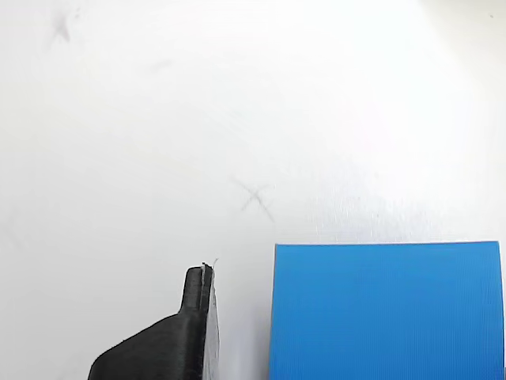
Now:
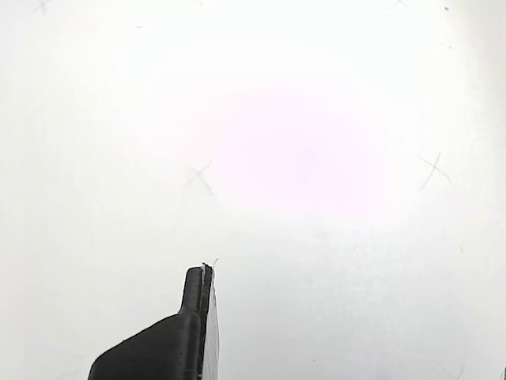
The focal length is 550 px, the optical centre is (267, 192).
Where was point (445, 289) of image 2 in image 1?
out of view
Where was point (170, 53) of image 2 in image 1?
out of view
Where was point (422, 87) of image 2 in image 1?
out of view
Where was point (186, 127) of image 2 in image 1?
out of view
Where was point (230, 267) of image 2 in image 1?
out of view
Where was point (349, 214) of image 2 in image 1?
out of view
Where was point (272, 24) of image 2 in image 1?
out of view
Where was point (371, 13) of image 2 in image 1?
out of view
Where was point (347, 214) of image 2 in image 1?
out of view
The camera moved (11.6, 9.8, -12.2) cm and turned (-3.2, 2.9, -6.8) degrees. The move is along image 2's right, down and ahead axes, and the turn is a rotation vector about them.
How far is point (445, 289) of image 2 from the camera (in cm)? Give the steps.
Match in image 1: out of view, so can't triangulate
Depth ≈ 21.9 cm
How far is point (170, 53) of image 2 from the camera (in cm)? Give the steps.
Match in image 1: out of view, so can't triangulate
Depth ≈ 26.5 cm
